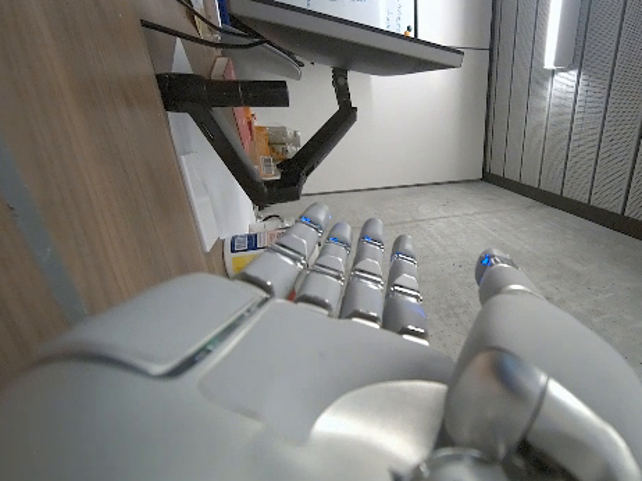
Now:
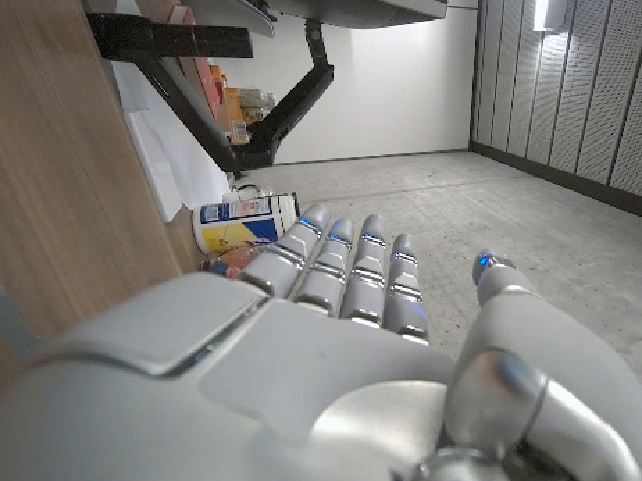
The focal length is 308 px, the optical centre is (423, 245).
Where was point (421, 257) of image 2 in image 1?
[437, 286]
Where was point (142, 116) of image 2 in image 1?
[191, 158]
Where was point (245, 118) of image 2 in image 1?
[271, 154]
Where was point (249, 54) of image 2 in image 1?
[286, 104]
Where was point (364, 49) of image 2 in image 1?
[384, 91]
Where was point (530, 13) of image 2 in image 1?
[540, 52]
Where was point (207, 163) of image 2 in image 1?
[239, 197]
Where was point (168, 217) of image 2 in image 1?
[207, 247]
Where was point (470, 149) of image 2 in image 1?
[483, 179]
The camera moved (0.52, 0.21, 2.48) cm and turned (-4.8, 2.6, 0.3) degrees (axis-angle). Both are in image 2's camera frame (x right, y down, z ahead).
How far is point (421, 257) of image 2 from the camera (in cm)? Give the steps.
In image 1: (437, 286)
Lens distortion: small
Without the rotation = (437, 286) rotated by (4.8, -2.6, -0.3) degrees = (423, 260)
Shift in y = 260 - 257 = 3 px, too small to triangulate
Depth ≈ 101.8 cm
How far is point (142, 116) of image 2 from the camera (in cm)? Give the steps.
In image 1: (191, 158)
Lens distortion: small, but non-square pixels can throw off triangulation
Depth ≈ 41.7 cm
